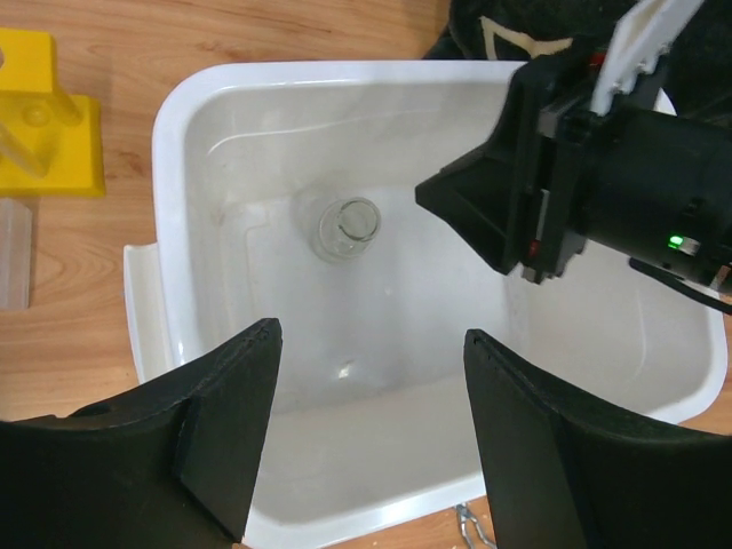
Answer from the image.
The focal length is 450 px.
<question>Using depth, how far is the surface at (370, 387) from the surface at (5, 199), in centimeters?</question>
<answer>roughly 30.7 cm</answer>
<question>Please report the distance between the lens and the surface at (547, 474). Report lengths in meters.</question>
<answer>roughly 0.078 m</answer>
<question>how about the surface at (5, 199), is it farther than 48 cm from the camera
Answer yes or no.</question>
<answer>no</answer>
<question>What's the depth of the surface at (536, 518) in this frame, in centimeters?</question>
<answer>roughly 8.3 cm</answer>
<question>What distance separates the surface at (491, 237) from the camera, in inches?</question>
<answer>roughly 9.1 in</answer>
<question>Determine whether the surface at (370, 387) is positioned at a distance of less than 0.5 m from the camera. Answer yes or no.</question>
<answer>yes</answer>
